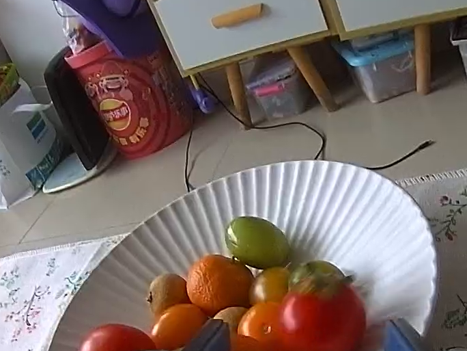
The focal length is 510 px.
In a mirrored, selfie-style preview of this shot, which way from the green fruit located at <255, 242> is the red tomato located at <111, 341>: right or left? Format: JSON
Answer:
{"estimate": "right"}
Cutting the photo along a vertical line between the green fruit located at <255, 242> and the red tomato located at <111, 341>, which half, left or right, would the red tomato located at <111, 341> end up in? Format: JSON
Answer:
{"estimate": "left"}
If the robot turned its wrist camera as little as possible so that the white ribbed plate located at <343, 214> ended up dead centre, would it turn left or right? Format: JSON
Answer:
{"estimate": "right"}
